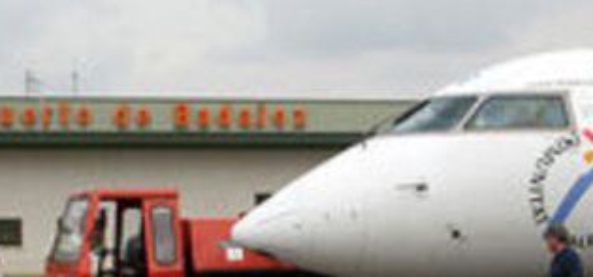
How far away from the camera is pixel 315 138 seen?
5343 centimetres

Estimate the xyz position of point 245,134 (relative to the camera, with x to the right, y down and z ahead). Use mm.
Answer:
(-1710, -126, 52539)

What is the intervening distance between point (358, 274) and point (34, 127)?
36.4 meters

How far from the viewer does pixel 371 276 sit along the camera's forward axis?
1613 centimetres

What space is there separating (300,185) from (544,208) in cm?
257

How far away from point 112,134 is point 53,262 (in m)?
31.3

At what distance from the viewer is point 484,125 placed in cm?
1624

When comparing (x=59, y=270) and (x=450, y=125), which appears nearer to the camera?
(x=450, y=125)

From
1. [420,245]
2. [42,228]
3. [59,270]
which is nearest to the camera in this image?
[420,245]

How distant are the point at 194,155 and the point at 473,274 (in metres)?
37.0

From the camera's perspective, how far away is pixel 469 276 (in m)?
16.2

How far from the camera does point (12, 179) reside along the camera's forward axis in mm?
51662

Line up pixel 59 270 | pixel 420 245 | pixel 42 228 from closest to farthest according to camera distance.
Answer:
pixel 420 245 → pixel 59 270 → pixel 42 228

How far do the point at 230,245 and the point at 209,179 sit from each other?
33924 millimetres

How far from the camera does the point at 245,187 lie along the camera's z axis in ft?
174

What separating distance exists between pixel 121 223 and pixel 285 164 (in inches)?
1332

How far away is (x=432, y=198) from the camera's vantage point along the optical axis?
51.9ft

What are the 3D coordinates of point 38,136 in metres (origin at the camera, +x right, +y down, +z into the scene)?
(-8.39, -0.06, 51.05)

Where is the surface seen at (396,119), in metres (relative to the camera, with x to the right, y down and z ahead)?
(1.09, -0.21, 16.92)

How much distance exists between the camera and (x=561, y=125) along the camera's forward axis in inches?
638

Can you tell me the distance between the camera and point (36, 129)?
51187 mm

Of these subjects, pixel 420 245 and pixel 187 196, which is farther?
pixel 187 196

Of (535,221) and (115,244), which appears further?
(115,244)
